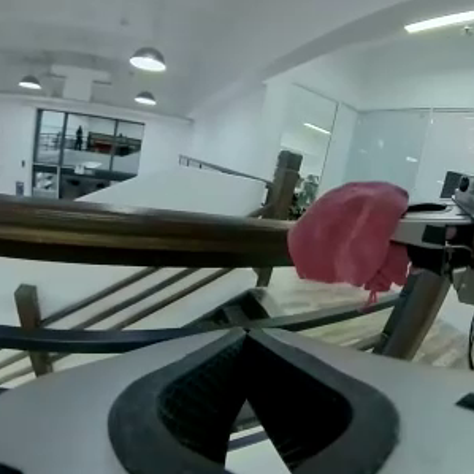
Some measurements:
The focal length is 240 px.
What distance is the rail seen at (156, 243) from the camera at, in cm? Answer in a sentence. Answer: The z-distance from the camera to the rail seen at (156, 243) is 33.2 centimeters.
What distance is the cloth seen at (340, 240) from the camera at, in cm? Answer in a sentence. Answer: The z-distance from the camera to the cloth seen at (340, 240) is 23.8 centimeters.
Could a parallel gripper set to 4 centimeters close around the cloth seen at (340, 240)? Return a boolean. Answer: False
